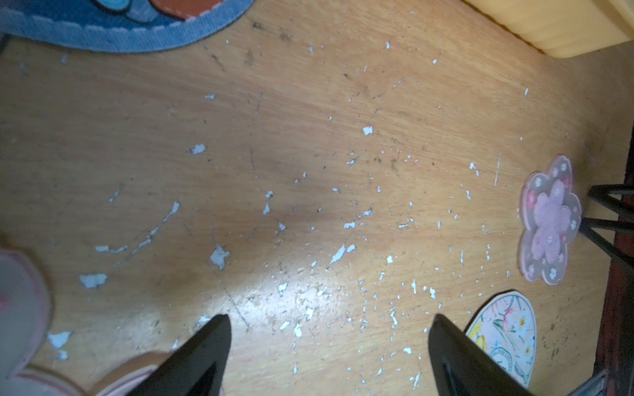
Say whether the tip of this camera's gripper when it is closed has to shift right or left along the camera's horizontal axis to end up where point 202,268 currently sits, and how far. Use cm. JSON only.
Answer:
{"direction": "left", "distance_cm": 6.1}

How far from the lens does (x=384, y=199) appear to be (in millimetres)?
162

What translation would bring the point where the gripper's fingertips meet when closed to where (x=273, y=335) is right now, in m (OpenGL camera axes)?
(-0.028, -0.028, -0.040)

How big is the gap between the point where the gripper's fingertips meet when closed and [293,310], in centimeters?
4.9

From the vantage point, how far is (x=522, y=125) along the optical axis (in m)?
0.232

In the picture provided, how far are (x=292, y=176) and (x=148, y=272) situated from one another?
0.273 ft

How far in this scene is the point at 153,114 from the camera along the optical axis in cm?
10.1

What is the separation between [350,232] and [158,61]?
13.4 centimetres

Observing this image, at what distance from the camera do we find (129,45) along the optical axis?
0.306ft

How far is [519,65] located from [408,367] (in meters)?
0.288

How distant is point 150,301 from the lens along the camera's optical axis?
10.7 centimetres

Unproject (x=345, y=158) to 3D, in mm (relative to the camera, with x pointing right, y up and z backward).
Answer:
(17, 24, -145)

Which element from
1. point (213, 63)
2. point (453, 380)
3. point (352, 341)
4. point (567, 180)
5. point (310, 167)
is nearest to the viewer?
point (453, 380)

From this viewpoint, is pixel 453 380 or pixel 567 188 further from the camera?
pixel 567 188

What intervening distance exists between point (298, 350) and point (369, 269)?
0.069 meters

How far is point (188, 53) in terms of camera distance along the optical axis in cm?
10.4

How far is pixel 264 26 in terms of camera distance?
0.385 feet

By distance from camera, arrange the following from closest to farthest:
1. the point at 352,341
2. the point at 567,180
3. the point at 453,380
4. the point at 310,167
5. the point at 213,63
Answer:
the point at 453,380
the point at 213,63
the point at 310,167
the point at 352,341
the point at 567,180

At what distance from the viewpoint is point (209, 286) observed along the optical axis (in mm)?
117

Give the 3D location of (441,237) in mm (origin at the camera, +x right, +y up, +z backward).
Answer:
(106, -32, -192)

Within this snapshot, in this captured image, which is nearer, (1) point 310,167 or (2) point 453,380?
(2) point 453,380

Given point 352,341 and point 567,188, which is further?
point 567,188

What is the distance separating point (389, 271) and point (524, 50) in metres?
0.249

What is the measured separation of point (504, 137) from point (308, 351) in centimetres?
25.4

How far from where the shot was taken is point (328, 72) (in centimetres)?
13.5

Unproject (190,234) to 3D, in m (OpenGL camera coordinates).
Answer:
(-0.065, -0.017, -0.112)

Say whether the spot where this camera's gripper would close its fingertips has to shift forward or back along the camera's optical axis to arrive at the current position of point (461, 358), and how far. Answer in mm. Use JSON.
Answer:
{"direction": "back", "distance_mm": 23}
